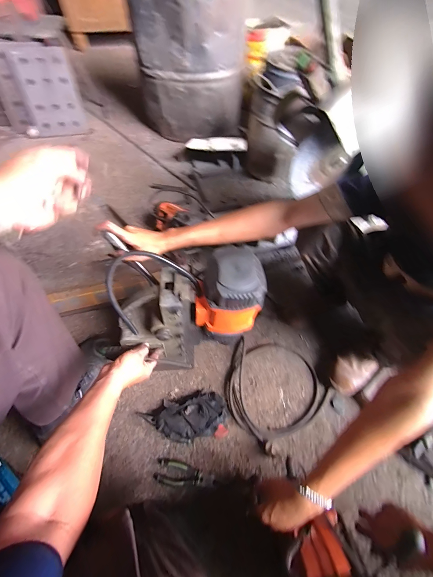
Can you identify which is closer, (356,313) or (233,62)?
(356,313)

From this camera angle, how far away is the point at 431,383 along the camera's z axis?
39.5cm

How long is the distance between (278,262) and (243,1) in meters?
1.046

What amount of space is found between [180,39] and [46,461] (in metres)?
1.505

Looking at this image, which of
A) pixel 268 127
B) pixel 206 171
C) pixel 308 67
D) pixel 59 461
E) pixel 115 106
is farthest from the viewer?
pixel 115 106

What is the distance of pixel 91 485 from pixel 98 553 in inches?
2.95

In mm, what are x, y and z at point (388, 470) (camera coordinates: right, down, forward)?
(472, 499, 711)

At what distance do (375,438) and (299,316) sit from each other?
1.694 ft

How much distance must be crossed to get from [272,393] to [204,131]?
4.604 ft

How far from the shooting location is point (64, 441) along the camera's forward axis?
0.380 meters

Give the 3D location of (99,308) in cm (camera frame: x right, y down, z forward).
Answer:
(-40.1, 6.7, 88.4)

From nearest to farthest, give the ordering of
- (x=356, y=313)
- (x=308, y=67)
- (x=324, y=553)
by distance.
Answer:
(x=324, y=553), (x=308, y=67), (x=356, y=313)

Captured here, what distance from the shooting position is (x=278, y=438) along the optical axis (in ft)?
2.366

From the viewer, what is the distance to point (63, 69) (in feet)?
4.297

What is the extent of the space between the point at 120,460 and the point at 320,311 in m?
0.738

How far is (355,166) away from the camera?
72.3 centimetres

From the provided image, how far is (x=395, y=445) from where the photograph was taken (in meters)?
0.390

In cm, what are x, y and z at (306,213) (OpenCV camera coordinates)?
(19.4, -16.1, 55.5)

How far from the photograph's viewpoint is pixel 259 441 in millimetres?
727

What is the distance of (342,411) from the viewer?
0.748 meters

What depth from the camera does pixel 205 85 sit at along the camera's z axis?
121.8 centimetres

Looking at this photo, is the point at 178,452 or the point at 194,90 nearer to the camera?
the point at 178,452
